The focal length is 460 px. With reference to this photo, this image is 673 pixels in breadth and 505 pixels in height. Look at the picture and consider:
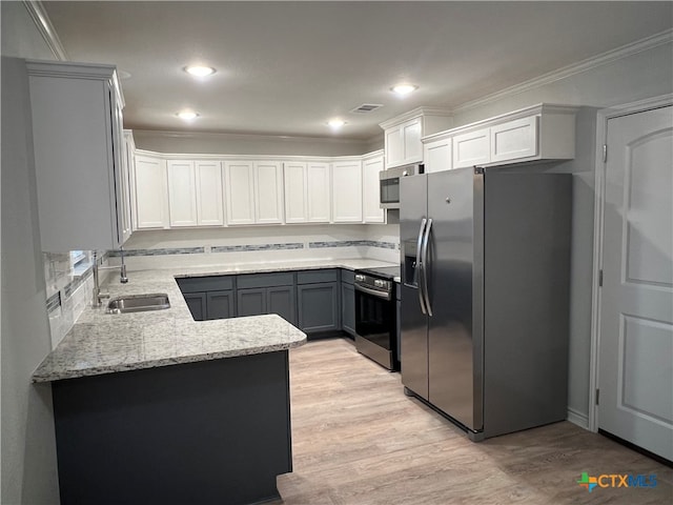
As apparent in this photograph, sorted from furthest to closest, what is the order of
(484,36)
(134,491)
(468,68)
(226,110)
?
(226,110) → (468,68) → (484,36) → (134,491)

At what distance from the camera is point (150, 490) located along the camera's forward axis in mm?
2129

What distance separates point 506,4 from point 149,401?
2.46 meters

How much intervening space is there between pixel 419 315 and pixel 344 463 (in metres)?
1.21

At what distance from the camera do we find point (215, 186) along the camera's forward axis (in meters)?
5.25

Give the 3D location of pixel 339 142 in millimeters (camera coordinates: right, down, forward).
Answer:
(35, -1446, 6062)

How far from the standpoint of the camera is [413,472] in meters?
2.66

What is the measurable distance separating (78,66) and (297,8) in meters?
0.99

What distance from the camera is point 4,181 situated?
154 centimetres

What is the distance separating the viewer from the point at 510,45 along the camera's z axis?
8.82 feet

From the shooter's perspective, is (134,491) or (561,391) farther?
(561,391)

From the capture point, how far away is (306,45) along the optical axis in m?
2.63

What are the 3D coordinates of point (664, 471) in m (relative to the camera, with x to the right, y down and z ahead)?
(1.86, 1.24, 2.61)

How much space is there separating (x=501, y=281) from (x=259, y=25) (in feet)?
6.85

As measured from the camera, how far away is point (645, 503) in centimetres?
235

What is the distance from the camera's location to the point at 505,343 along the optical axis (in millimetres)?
3035

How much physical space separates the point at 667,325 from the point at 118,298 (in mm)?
3736

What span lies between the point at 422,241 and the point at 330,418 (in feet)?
4.79

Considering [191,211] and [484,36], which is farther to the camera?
[191,211]

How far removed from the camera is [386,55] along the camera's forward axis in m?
2.81

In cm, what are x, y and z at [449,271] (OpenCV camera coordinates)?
(77, 13, 314)

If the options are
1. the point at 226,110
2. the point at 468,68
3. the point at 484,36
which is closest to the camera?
the point at 484,36

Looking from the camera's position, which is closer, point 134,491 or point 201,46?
point 134,491
